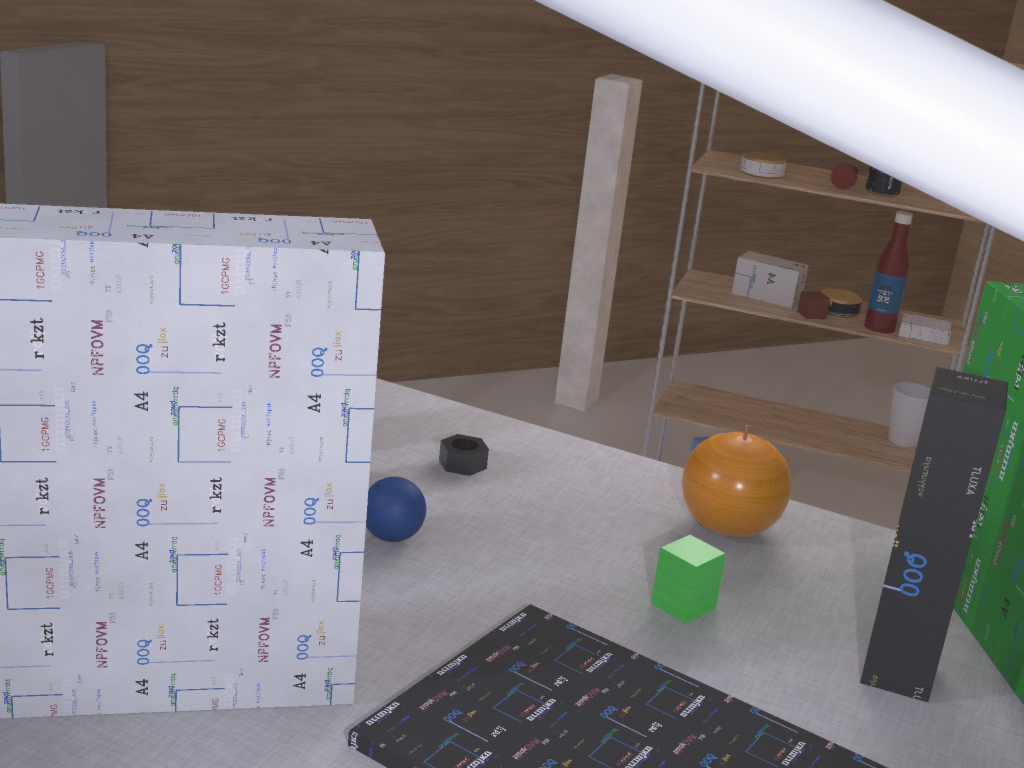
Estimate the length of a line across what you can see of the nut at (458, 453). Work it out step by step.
Actual size ≈ 3.6 cm
Edge pixels: (440, 451), (487, 458)
Size in pixels = sqrt((487 - 440)^2 + (458 - 451)^2) = 48 px
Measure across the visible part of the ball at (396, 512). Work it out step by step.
Actual size ≈ 4.1 cm
Edge pixels: (396, 477), (396, 541)
Size in pixels = 541 - 477 = 64 px
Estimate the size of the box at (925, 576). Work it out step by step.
Actual size ≈ 19.2 cm
Edge pixels: (897, 693), (974, 375)
Size in pixels = sqrt((974 - 897)^2 + (693 - 375)^2) = 327 px
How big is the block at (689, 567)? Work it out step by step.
Actual size ≈ 5.2 cm
Edge pixels: (680, 619), (695, 537)
Size in pixels = sqrt((695 - 680)^2 + (619 - 537)^2) = 83 px
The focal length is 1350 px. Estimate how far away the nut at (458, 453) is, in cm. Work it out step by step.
Depth = focal length * actual size / size in pixels = 1350 * 3.6 / 48 = 101.2 cm
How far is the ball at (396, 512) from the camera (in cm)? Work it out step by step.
Depth = focal length * actual size / size in pixels = 1350 * 4.1 / 64 = 86.5 cm
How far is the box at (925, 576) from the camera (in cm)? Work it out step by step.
Depth = focal length * actual size / size in pixels = 1350 * 19.2 / 327 = 79.3 cm
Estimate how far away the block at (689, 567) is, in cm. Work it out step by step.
Depth = focal length * actual size / size in pixels = 1350 * 5.2 / 83 = 84.6 cm
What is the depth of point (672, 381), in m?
2.952
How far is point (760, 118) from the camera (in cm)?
366.7
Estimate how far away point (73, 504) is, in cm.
64.3
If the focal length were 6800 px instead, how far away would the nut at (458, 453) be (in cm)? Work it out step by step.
Depth = focal length * actual size / size in pixels = 6800 * 3.6 / 48 = 510.0 cm
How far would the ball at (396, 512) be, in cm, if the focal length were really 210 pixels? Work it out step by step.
Depth = focal length * actual size / size in pixels = 210 * 4.1 / 64 = 13.5 cm
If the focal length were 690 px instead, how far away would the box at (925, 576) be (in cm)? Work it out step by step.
Depth = focal length * actual size / size in pixels = 690 * 19.2 / 327 = 40.5 cm
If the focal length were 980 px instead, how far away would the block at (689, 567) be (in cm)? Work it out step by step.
Depth = focal length * actual size / size in pixels = 980 * 5.2 / 83 = 61.4 cm
